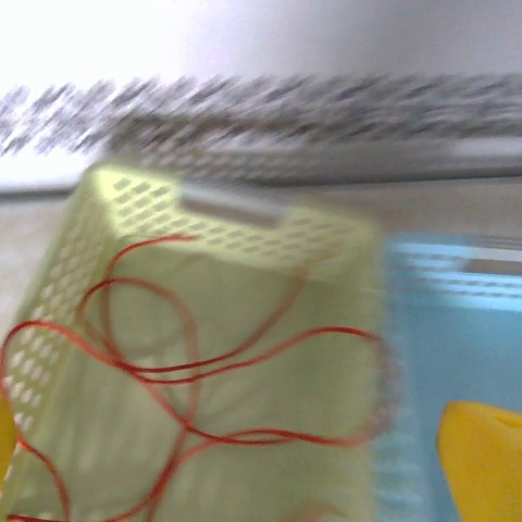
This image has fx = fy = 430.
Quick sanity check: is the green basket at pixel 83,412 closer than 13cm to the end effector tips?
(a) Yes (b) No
b

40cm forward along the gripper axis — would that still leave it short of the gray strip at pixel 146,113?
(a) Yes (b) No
b

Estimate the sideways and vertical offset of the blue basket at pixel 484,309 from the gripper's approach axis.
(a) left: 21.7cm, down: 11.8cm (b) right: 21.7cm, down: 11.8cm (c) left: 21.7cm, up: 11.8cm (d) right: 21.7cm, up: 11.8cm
b

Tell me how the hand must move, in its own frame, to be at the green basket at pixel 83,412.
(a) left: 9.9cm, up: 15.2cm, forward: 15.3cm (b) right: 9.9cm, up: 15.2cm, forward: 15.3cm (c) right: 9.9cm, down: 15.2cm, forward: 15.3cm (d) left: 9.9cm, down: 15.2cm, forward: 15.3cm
d

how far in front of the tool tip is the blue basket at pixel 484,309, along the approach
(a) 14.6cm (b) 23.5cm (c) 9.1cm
b

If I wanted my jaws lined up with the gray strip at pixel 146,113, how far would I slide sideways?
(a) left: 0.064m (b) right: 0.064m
a

